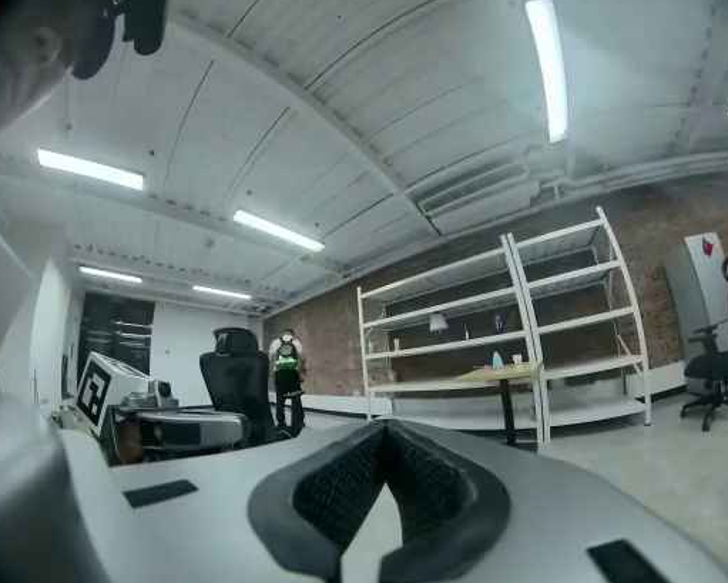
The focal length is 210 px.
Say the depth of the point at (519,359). Approximately 4.5 ft
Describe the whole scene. A wide-angle view shows a large room with a white ceiling, bright strip lights and a brick wall lined with white metal shelves. A small wooden-topped table with a few items on it stands by the shelves, and a person stands farther back near a black office chair. The gripper's dark jaws and grey body fill the foreground, with a robot carrying a black-and-white marker off to the left.
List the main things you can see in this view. There are white metal shelves, a small wooden-topped table, black office chairs, a robot with a black-and-white marker, a standing person, a brick wall and ceiling lights.
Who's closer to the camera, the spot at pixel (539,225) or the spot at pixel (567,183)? The spot at pixel (567,183)
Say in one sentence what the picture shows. The picture shows a gripper's view of a spacious, brightly lit room with white shelving along a brick wall, a small table, office chairs and a person standing in the background.
